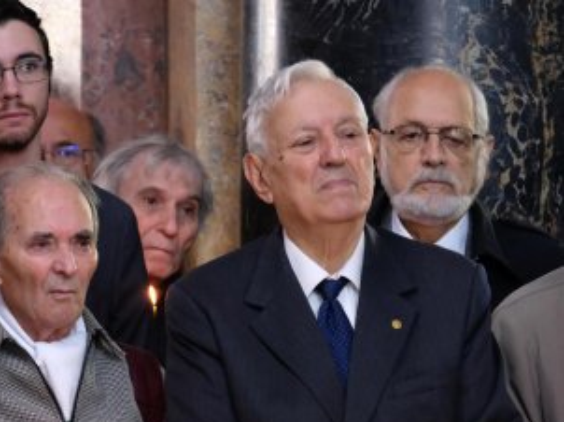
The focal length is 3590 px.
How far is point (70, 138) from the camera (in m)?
12.044
